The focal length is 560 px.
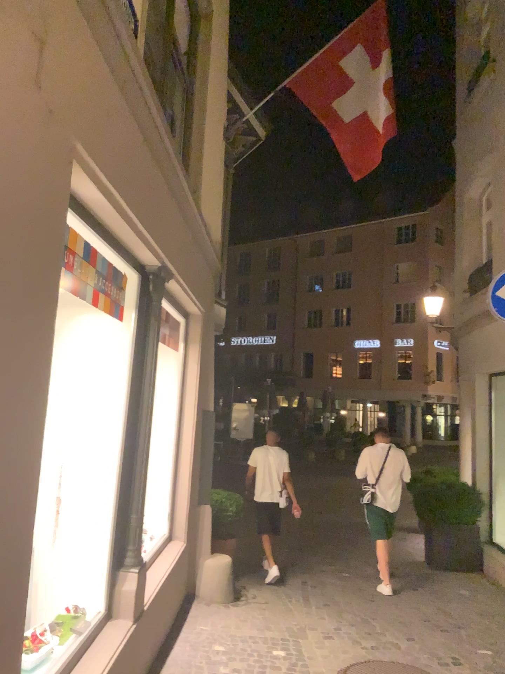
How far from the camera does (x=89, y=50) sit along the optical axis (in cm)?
208

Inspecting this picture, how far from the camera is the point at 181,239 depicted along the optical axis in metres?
4.20

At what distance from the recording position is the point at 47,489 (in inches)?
139

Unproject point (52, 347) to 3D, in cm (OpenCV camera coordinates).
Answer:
(-129, 12, 365)

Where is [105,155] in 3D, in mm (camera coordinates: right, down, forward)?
(-634, -755, 2439)

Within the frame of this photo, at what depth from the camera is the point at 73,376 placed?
364 cm

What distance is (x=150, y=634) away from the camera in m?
3.93

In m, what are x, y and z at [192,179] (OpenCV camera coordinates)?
(-0.46, -1.17, 4.38)

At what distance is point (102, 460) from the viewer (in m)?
3.57

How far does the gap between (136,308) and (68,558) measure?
1633mm

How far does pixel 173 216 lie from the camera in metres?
3.80

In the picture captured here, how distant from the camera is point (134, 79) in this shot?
2568mm

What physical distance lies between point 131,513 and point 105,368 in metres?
0.96

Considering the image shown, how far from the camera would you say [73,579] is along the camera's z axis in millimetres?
3484

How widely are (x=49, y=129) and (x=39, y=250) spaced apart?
1.31ft

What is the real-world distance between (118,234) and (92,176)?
0.71 metres
